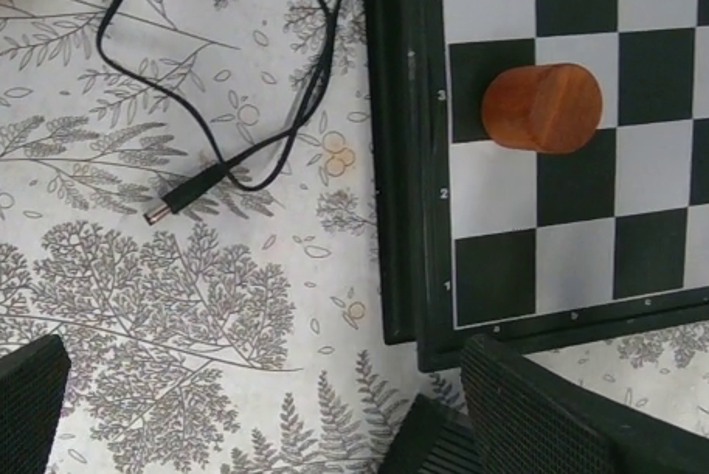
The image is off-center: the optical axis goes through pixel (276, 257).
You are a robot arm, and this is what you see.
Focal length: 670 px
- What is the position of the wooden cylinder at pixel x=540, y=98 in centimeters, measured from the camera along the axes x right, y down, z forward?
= (8.6, -5.1, 21.5)
